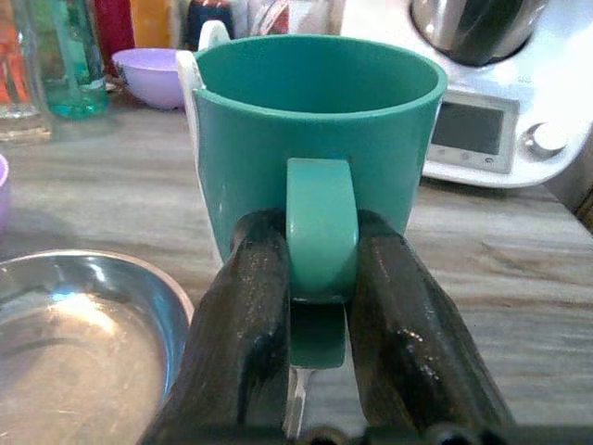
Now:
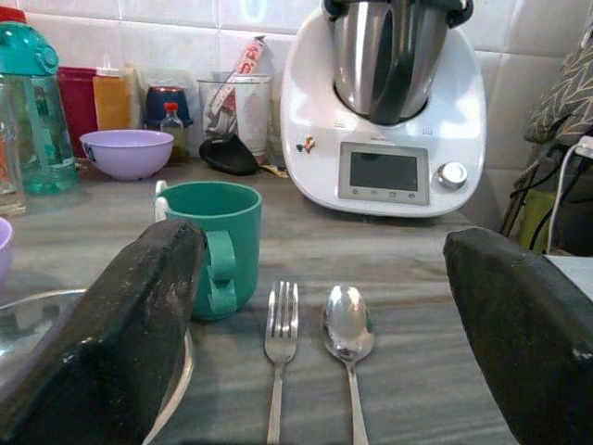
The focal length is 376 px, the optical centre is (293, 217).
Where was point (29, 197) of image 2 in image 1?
[56, 122]
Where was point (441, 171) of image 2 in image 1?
[533, 131]
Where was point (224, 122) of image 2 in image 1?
hidden
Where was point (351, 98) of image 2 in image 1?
[430, 27]
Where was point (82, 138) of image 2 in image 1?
[114, 56]
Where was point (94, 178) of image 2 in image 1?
[126, 104]
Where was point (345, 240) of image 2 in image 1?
hidden
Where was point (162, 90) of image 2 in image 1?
[206, 3]
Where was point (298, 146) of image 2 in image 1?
hidden
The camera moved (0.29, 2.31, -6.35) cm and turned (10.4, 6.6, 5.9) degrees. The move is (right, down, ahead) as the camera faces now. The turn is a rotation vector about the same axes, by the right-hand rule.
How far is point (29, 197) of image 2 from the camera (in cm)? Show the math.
Match in image 1: (56, 122)
Lens distortion: small
Corrected for the turn = (56, 122) rotated by (-10.4, -6.6, -5.9) degrees = (-8, 216)
Disparity in x = -8 − 29 = -37 px
Pixels from centre = -8 − 293 = -301 px
Depth = (focal length × move right − pixels from centre × move ahead) / disparity = (376 × 0.29 − (-301) × (-6.35)) / (-37) = (109.04 − 1911.35) / (-37) = -1802.31 / (-37) = 48.7 cm
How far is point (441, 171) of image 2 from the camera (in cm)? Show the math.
Match in image 1: (533, 131)
Lens distortion: small
Corrected for the turn = (533, 131) rotated by (-10.4, -6.6, -5.9) degrees = (465, 184)
Disparity in x = 465 − 441 = 24 px
Pixels from centre = 465 − 293 = 172 px
Depth = (focal length × move right − pixels from centre × move ahead) / disparity = (376 × 0.29 − 172 × (-6.35)) / 24 = (109.04 − (-1092.2)) / 24 = 1201.24 / 24 = 50.1 cm
